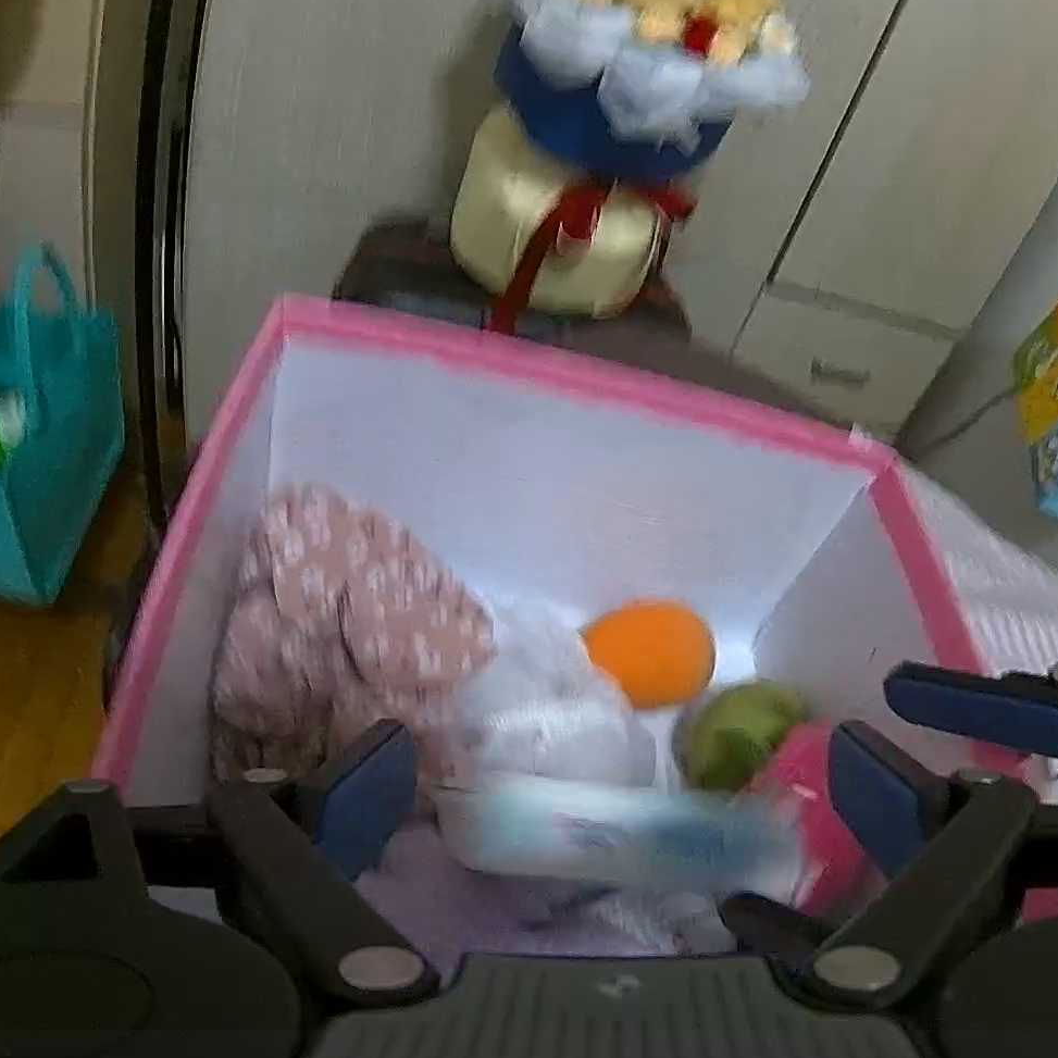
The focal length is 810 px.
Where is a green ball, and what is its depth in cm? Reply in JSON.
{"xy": [742, 727], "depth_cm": 26.2}
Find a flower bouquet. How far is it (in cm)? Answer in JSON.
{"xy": [638, 59], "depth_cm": 48.4}
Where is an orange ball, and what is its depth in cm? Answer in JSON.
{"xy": [649, 651], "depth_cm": 26.8}
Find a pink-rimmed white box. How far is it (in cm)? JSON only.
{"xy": [562, 374], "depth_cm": 23.1}
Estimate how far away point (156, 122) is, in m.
0.489
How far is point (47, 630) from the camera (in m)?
0.836
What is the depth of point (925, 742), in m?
0.219
